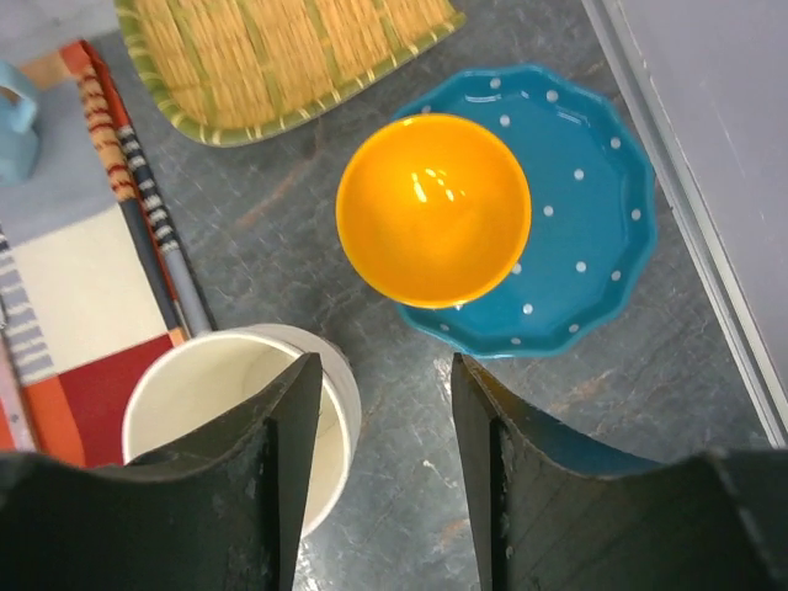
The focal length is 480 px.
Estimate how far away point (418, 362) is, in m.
0.345
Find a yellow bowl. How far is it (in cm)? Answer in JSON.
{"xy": [434, 200], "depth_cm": 31.0}
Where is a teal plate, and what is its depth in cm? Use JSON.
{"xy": [589, 172], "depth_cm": 33.3}
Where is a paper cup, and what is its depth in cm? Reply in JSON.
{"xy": [209, 374], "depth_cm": 23.8}
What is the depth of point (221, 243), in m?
0.347
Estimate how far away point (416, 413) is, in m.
0.344
